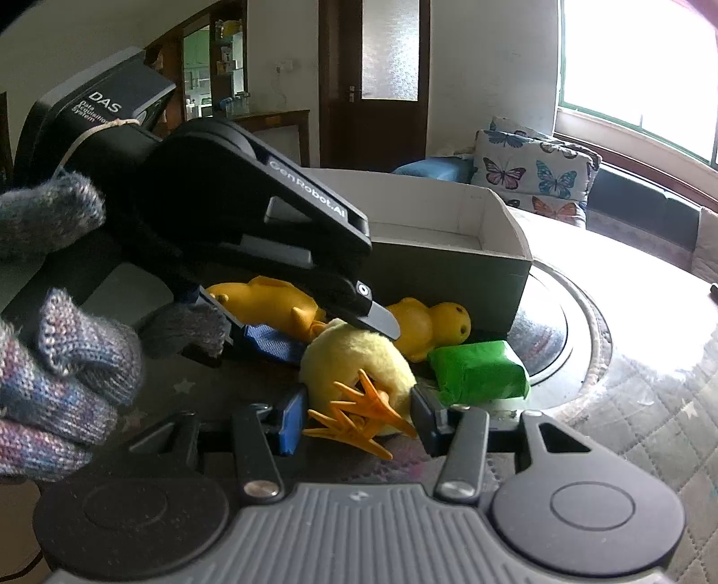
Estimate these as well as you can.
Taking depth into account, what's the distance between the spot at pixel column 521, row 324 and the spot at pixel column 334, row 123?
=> 2521 mm
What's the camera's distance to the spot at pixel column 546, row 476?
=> 55 mm
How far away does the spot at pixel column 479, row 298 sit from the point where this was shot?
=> 245 mm
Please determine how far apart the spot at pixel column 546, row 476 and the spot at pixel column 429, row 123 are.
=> 2199 mm
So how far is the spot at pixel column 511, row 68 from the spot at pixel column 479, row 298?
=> 1944 mm
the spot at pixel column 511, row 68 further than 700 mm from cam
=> Yes
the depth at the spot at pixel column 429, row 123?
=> 1839 mm
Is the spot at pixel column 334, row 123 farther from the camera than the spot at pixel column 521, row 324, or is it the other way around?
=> The spot at pixel column 334, row 123
